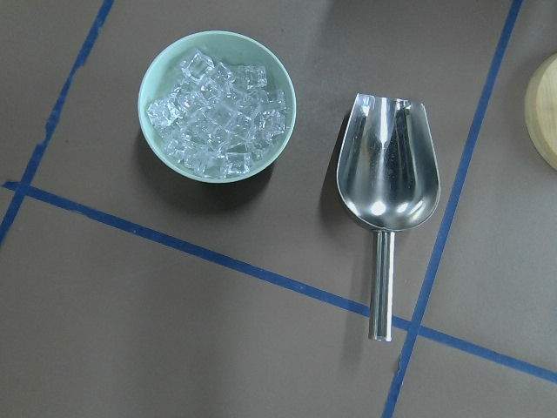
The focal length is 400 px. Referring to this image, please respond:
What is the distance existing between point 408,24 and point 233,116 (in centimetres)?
22.2

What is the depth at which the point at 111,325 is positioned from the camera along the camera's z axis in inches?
14.75

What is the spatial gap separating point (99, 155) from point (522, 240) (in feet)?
1.43

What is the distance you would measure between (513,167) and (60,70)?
47.4 cm

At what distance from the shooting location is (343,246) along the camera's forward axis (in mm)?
401

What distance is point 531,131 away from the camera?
428 millimetres

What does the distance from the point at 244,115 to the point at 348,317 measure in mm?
217

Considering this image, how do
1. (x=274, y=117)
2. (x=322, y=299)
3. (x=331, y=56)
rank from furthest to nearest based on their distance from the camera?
1. (x=331, y=56)
2. (x=322, y=299)
3. (x=274, y=117)

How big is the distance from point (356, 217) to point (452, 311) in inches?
5.71

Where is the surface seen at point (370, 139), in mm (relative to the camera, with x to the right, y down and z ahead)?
(89, -66, 393)

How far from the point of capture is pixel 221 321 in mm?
383

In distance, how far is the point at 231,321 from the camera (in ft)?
1.26

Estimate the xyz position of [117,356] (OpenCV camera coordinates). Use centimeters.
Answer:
(-15.0, 13.8, 37.2)

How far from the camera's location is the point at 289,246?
396 millimetres

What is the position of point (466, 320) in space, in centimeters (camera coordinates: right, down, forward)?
(18.8, 11.3, 40.3)

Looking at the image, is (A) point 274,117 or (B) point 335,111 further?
(B) point 335,111

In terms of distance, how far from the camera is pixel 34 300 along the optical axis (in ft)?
1.22

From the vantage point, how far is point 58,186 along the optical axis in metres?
0.38

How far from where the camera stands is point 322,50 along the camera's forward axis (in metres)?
0.42

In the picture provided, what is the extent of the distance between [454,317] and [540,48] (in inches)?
12.23

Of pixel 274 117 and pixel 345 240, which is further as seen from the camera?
pixel 345 240

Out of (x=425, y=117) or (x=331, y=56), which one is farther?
(x=331, y=56)

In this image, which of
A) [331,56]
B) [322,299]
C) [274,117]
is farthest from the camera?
[331,56]
